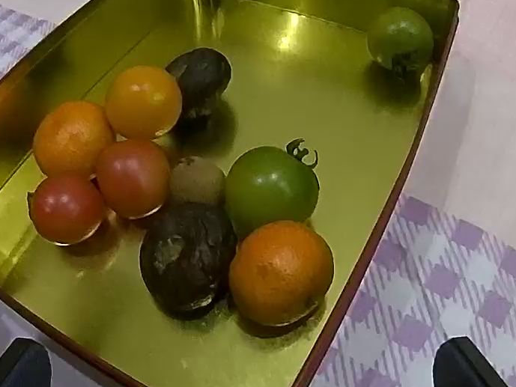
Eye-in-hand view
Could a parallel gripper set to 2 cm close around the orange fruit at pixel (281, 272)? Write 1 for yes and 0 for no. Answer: 0
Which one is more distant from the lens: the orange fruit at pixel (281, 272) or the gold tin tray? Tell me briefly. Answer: Probably the gold tin tray.
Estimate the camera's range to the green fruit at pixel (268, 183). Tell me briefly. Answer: Estimated at 17.1 cm.
